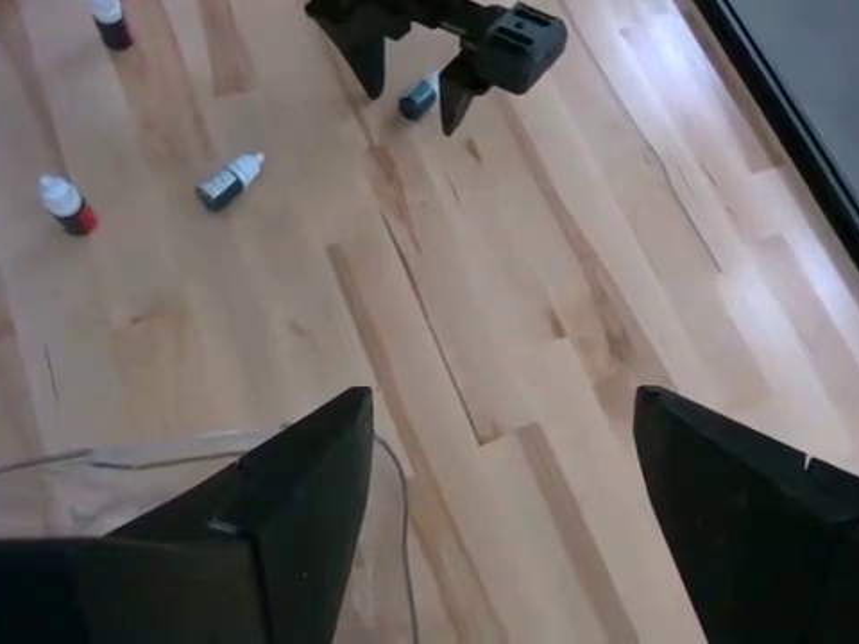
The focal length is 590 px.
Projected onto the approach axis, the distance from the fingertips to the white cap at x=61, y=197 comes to 22.2 centimetres.
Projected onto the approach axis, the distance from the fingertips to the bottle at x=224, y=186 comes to 26.8 centimetres.
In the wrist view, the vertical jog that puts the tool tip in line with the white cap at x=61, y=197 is 0.7 centimetres up.
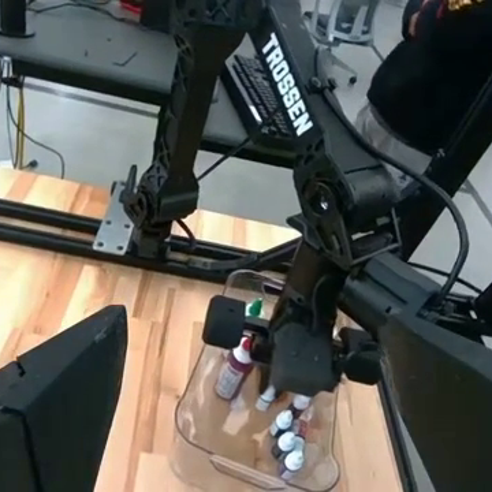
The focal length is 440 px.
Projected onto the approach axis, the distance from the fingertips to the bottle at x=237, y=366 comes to 35.1 centimetres.
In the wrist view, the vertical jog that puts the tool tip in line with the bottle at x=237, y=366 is 25.5 centimetres down.
